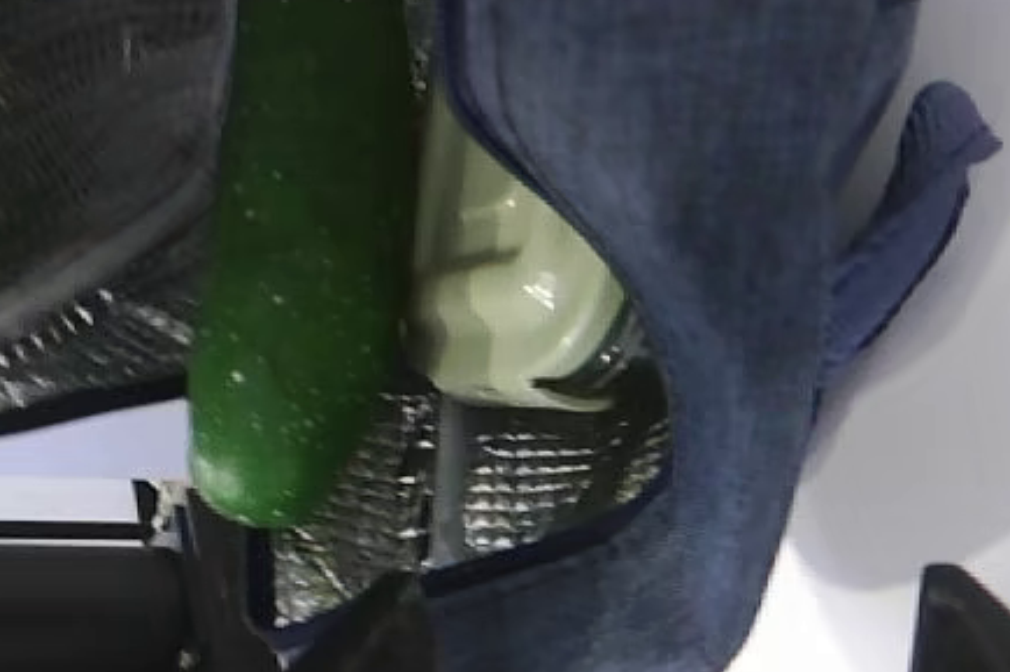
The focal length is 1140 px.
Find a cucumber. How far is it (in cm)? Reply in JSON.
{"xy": [292, 361], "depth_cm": 24.0}
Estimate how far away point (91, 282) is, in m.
0.265
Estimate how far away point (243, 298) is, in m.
0.240
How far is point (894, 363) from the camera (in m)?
0.258
